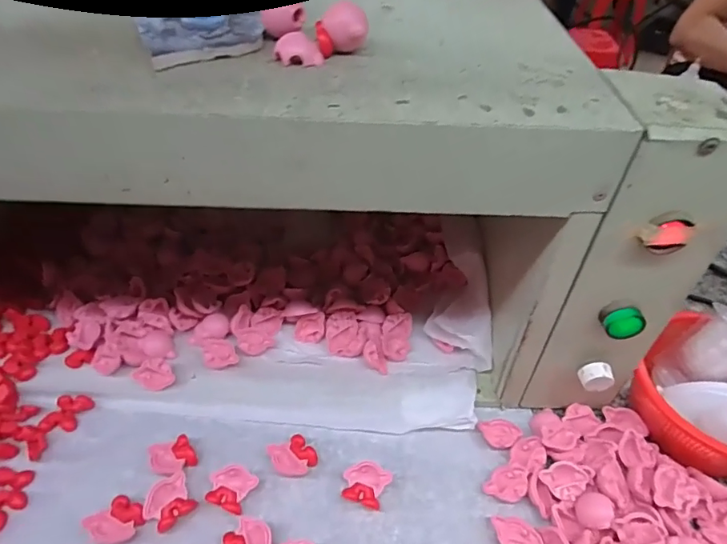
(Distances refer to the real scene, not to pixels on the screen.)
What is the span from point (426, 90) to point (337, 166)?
7.0 cm

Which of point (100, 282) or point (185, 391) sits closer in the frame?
point (185, 391)

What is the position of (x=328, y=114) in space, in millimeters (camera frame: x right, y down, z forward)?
(-19, -86, 261)

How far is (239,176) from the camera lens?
28.2 centimetres

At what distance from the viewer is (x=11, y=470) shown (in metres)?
0.40

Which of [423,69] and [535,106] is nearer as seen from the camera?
[535,106]

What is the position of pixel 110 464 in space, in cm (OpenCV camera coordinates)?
(-21.6, 16.5, 41.1)

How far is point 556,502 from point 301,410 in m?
0.23

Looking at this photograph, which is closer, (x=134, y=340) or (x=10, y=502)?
(x=10, y=502)

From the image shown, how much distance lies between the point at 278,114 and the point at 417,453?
307mm

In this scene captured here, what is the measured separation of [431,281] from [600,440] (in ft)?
0.73

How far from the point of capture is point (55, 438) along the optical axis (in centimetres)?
42.2

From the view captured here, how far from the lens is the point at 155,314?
0.48 m

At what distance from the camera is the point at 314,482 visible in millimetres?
402

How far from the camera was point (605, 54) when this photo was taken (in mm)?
1635

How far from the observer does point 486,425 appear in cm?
43.4

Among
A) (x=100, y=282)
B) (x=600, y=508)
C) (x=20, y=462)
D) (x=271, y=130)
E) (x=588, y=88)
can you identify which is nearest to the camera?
(x=271, y=130)

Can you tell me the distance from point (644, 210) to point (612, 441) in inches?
8.81

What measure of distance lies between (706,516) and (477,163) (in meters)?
0.34

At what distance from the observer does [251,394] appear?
45.0 cm

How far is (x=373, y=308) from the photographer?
494mm

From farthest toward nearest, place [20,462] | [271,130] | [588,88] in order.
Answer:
[20,462], [588,88], [271,130]

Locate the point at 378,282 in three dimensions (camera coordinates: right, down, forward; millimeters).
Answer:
(16, 12, 514)
